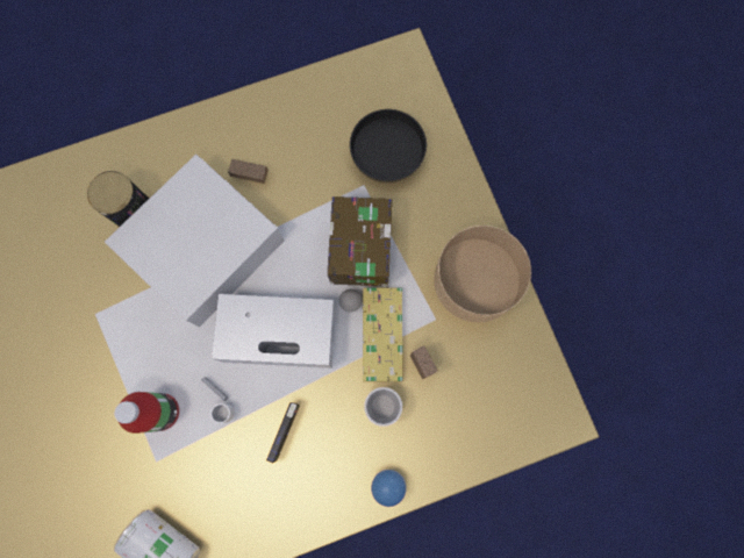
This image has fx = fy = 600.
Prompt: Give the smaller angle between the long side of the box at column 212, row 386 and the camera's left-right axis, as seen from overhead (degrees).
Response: 40 deg

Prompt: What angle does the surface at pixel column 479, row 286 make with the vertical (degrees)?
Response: 90 deg

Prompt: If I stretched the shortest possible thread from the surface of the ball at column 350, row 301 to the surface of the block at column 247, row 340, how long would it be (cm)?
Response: 0.7 cm

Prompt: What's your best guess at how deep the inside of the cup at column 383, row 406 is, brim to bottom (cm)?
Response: 5.6 cm

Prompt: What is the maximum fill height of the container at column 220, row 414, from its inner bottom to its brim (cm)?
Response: 3.4 cm

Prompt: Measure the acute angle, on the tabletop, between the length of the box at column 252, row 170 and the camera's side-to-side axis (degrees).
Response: 13 deg

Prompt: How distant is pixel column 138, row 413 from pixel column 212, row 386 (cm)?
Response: 14.3 cm

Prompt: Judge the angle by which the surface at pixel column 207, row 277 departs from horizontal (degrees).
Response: 0 deg

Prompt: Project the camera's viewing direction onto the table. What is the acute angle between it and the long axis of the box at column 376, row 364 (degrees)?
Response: 2 deg

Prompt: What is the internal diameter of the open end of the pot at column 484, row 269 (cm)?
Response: 14.8 cm

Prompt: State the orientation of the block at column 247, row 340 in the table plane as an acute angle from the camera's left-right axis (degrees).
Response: 3 deg

